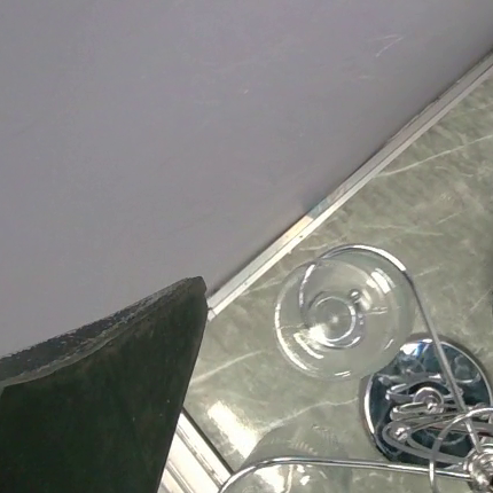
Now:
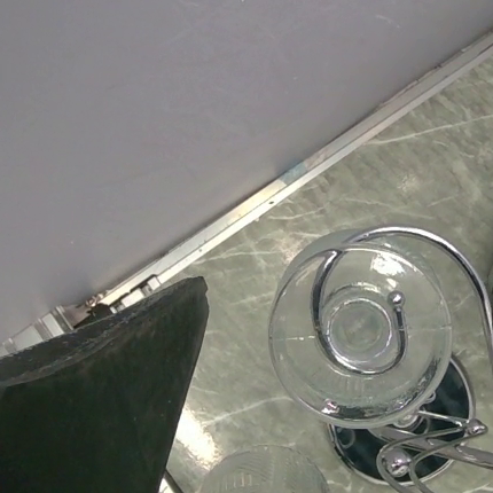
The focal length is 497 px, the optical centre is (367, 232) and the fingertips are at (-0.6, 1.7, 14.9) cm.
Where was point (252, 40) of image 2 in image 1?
[257, 116]
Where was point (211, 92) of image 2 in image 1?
[232, 158]
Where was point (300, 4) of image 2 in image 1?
[290, 83]
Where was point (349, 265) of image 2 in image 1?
[318, 277]
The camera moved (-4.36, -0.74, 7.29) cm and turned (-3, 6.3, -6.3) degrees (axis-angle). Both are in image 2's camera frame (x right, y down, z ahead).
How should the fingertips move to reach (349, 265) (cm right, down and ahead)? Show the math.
In image 1: (318, 277)
Lens distortion: small
Corrected for the turn = (318, 277) rotated by (3, -6.3, 6.3) degrees = (259, 243)
Disparity in x = 259 - 349 = -90 px
Pixels from centre = 259 - 367 = -108 px
Depth = (focal length × move right - pixels from centre × move ahead) / disparity = (497 × (-4.36) - (-108) × 7.29) / (-90) = (-2166.92 - (-787.32)) / (-90) = -1379.6 / (-90) = 15.3 cm
Right of the camera = (x - centre x) × depth / focal length = (349 - 367) × 15.3 / 497 = -0.6 cm
Down from the camera = (y - centre y) × depth / focal length = (265 - 232) × 15.3 / 497 = 1.0 cm
Offset = (right, down, depth) - fingertips = (-0.6, 1.0, 15.3) - (-0.6, 1.7, 14.9) = (0.0, -0.7, 0.4) cm
Between the fingers? maybe
